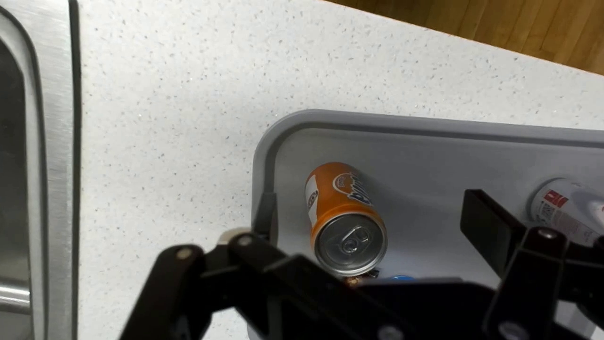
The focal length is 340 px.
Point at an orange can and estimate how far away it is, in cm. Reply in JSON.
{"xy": [342, 208], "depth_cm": 24.5}
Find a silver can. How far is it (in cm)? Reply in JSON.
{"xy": [568, 213], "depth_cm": 31.6}
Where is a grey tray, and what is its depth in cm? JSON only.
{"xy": [425, 160], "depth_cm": 34.3}
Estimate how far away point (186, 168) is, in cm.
33.5
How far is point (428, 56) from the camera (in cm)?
31.1
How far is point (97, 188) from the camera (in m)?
0.337
